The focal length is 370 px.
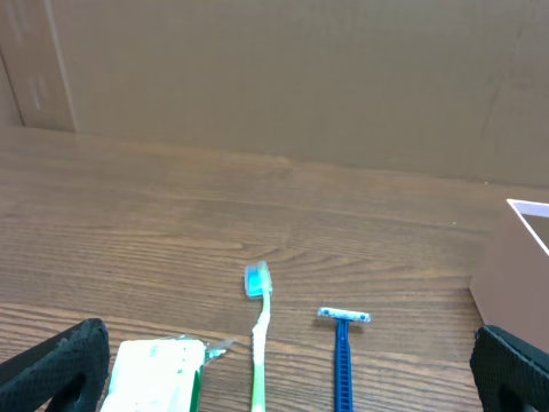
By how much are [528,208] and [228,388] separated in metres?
0.287

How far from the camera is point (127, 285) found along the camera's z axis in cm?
34.5

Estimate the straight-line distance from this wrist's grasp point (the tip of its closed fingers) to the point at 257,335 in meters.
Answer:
0.215

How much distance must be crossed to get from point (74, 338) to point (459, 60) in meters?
0.567

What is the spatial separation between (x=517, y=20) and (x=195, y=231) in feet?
1.618

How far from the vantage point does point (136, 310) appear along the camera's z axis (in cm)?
32.0

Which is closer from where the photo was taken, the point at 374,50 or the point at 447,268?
the point at 447,268

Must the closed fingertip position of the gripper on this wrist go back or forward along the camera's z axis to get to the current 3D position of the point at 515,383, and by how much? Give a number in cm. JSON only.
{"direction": "back", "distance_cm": 2.0}

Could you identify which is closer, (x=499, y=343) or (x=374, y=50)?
(x=499, y=343)

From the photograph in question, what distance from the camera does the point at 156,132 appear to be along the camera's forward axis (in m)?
0.633

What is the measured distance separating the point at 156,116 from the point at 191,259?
328 mm

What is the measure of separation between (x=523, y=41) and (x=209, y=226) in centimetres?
47.9

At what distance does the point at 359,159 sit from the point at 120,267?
396 millimetres

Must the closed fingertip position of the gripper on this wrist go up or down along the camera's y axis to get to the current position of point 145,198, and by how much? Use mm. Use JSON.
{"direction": "up", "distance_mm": 44}

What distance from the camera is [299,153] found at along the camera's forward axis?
2.013ft

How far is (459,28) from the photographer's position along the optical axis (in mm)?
483

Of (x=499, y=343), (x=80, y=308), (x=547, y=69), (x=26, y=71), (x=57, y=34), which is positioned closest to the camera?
(x=499, y=343)

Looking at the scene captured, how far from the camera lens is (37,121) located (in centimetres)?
66.0

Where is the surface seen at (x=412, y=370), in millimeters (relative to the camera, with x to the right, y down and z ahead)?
(106, 127, 279)

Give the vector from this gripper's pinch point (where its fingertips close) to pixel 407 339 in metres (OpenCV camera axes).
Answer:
(0.108, 0.078, 0.210)

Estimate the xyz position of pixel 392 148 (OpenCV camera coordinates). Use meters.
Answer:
(0.189, -0.092, 0.584)

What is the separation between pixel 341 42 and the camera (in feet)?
1.693

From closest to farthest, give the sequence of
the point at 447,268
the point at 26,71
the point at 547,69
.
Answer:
the point at 447,268 → the point at 547,69 → the point at 26,71

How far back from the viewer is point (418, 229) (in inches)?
17.83

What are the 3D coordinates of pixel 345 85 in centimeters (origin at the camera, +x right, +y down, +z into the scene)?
(10.6, -17.8, 54.5)

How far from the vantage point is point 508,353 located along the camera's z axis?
0.254 ft

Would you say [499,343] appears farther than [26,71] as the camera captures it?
No
